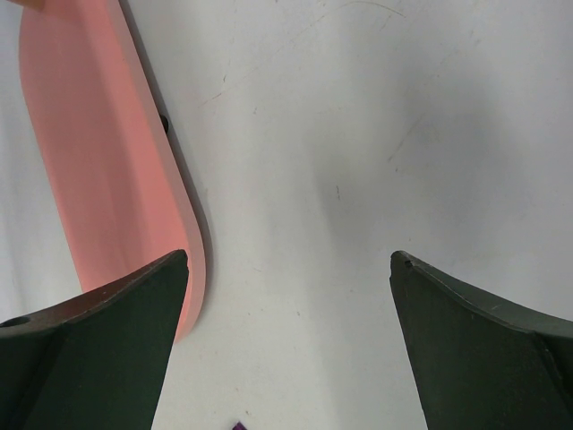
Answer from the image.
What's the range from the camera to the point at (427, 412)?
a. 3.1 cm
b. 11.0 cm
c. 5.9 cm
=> b.
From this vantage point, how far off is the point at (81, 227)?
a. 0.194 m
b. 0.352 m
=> b.
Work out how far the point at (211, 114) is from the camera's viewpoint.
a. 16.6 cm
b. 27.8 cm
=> b.
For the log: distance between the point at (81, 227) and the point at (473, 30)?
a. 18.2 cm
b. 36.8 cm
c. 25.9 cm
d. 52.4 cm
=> b.
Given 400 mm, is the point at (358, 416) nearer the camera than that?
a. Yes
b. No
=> a.
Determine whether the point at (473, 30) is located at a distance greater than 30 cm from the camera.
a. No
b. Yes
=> a.
